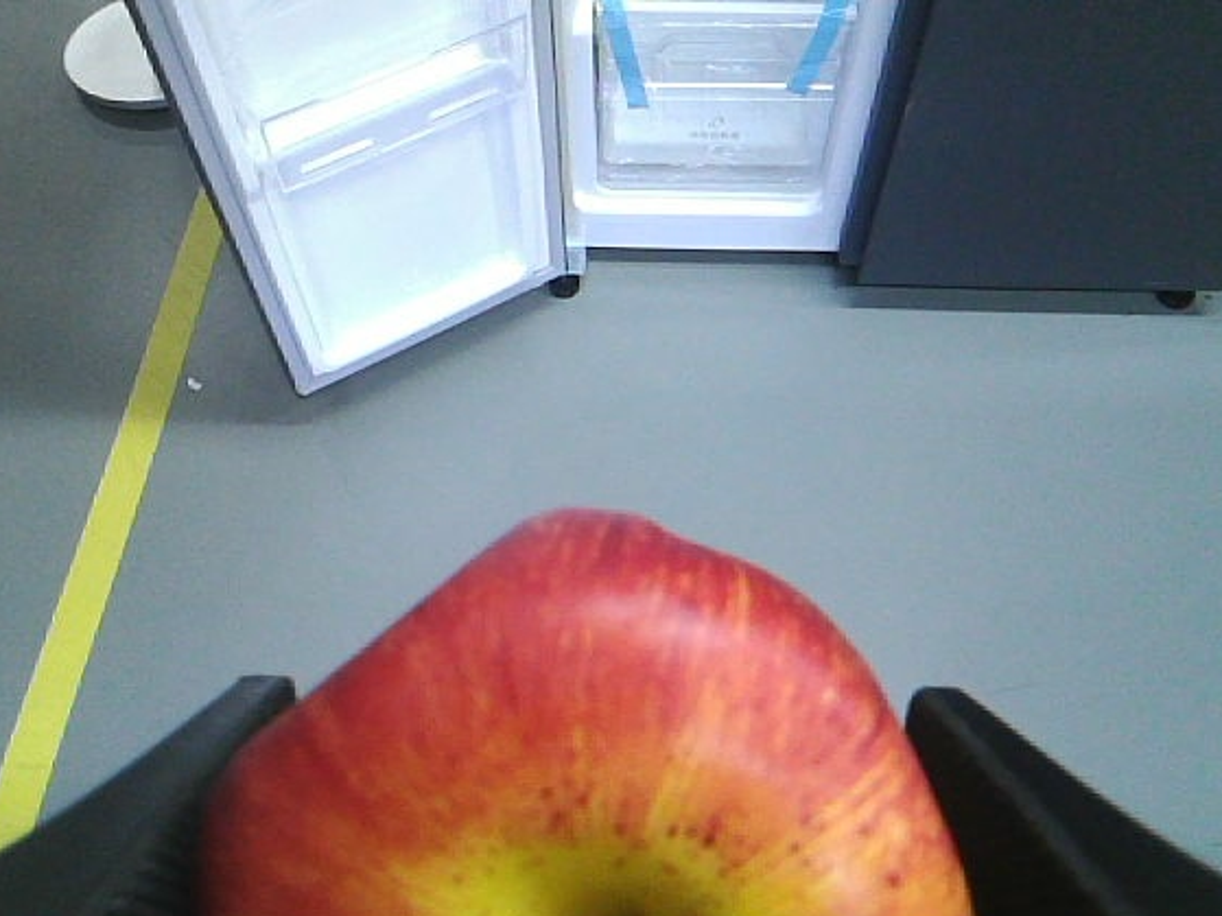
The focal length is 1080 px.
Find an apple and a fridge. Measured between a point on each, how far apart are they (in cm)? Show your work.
Apple: pixel (613, 803), depth ~ 8.9 cm
Fridge: pixel (414, 165), depth ~ 114.2 cm
Offset in the image plane ~ 42.5 cm
Depth offset = 114.2 - 8.9 = 105.3 cm
Total distance = sqrt(offset in the image plane**2 + depth offset**2) = sqrt(42.5**2 + 105.3**2) = 113.6 cm
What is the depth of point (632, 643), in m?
0.093
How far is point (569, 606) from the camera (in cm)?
9.5
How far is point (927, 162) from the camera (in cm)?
122.6
